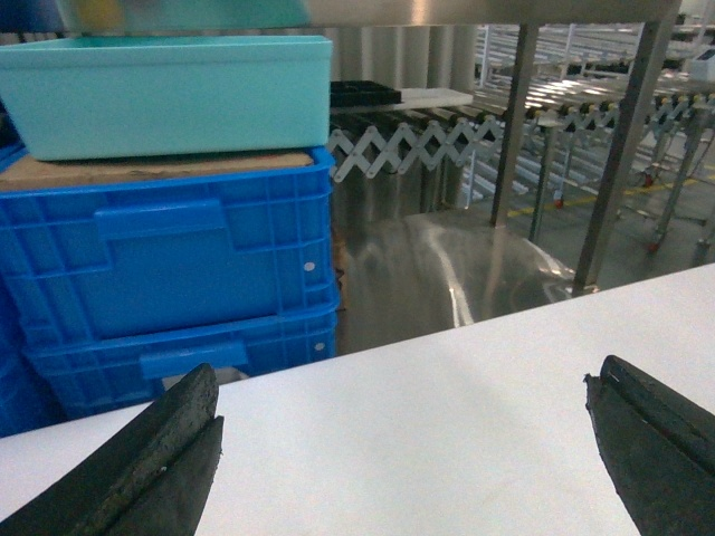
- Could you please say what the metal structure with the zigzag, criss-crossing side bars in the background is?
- An expandable conveyor
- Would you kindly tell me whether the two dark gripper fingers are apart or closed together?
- The two gripper fingers are wide apart.
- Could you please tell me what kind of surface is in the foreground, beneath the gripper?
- A plain white tabletop
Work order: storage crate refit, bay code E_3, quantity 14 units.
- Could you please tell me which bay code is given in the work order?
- The bay code given in the work order is E_3.
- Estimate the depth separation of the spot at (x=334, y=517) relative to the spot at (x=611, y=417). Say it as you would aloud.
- ten inches
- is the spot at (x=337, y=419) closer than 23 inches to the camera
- yep
